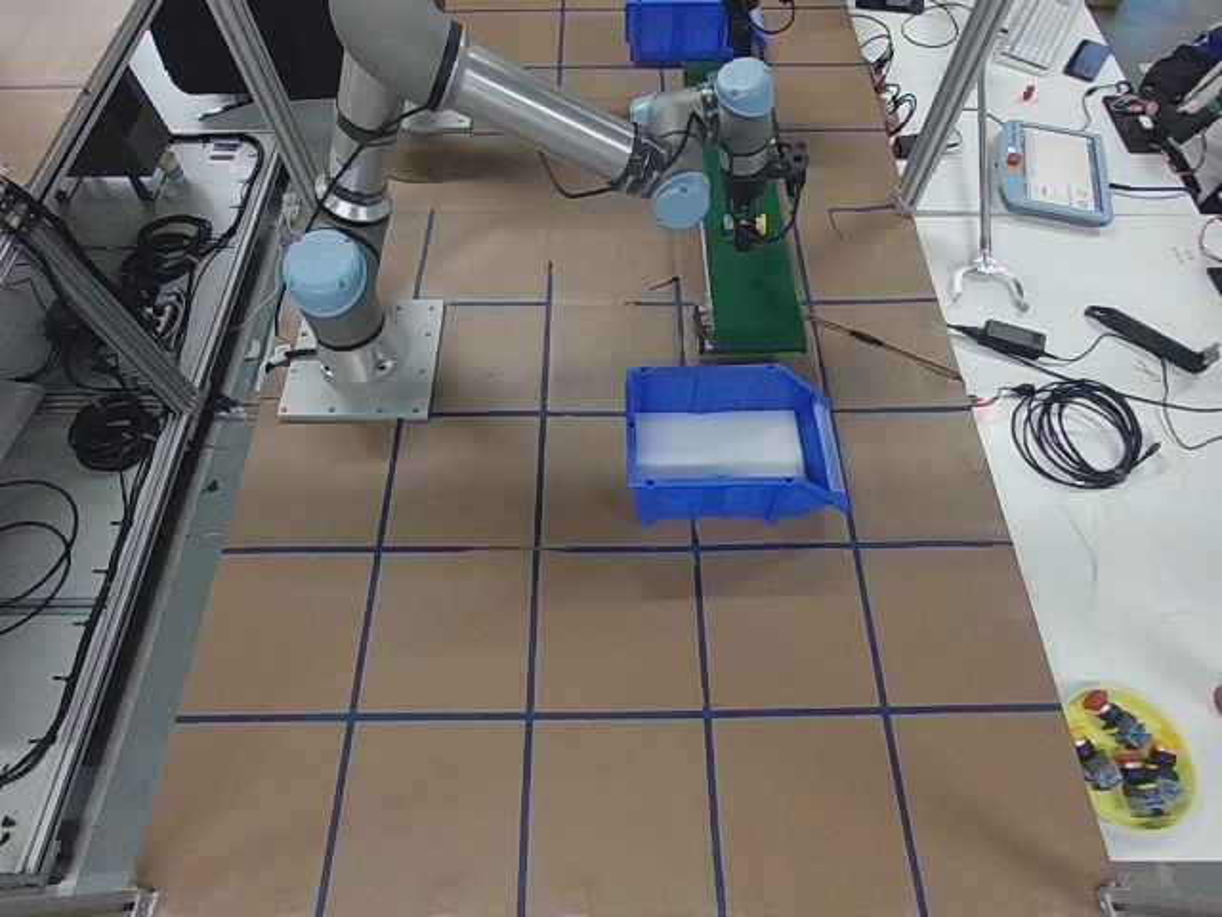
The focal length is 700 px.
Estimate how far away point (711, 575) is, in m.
1.036
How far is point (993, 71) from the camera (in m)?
1.759
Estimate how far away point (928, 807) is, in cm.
88.5
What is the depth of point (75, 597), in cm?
170.5
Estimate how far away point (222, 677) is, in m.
0.971
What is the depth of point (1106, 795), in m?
0.948
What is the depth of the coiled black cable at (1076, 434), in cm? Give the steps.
Endpoints: (1013, 443), (1139, 424)
Actual size: about 22.5 cm
Size in pixels = sqrt((1139 - 1013)^2 + (443 - 424)^2) = 127 px
Depth = focal length * actual size / size in pixels = 700 * 22.5 / 127 = 124.0 cm
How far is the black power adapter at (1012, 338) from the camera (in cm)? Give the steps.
Endpoints: (981, 330), (1042, 346)
Actual size: about 11.5 cm
Size in pixels = sqrt((1042 - 981)^2 + (346 - 330)^2) = 63 px
Depth = focal length * actual size / size in pixels = 700 * 11.5 / 63 = 127.8 cm
